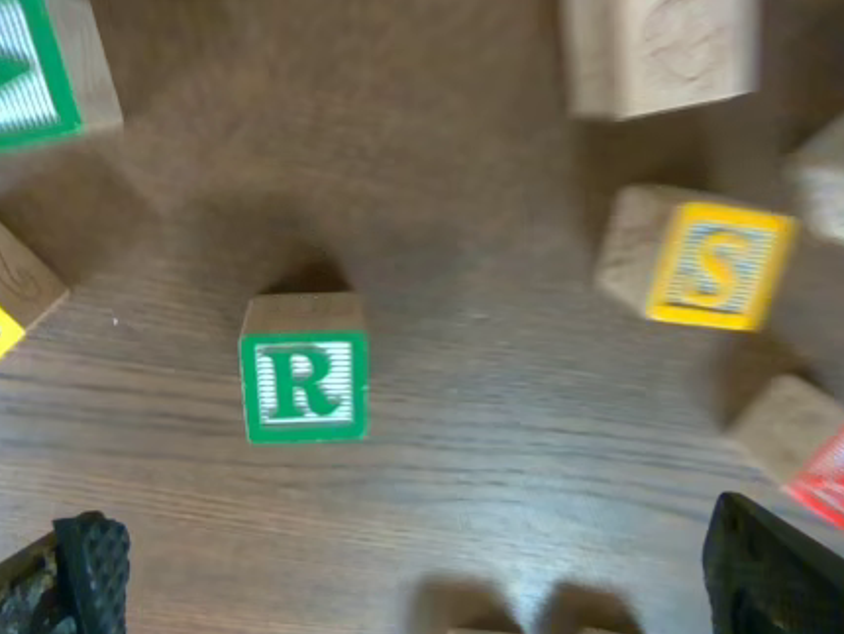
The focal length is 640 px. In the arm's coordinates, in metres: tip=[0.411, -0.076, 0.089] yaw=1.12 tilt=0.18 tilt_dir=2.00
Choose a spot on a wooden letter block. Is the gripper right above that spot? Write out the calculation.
Wooden letter block: pixel (305, 338)
Where the gripper would land: (359, 374)
Offset right in the image ≈ -0.013 m
Offset up in the image ≈ 0.009 m
Image right, in the arm's axes = (cos(yaw), sin(yaw)) = (cos(1.12), sin(1.12)) = (0.436, 0.900)
Image up, in the arm's axes = (-sin(yaw), cos(yaw)) = (-0.900, 0.436)
Move = offset right × image right + offset up × image up = -0.013 × (0.436, 0.900) + 0.009 × (-0.900, 0.436) = (-0.014, -0.008) m
Goal = tip + move = (0.411, -0.076) + (-0.014, -0.008) = (0.397, -0.084) m
Length of the move = √((-0.014)² + (-0.008)²) = 0.016 m
Lined up (within 0.02 m)? 0.016 < 0.02, so yes
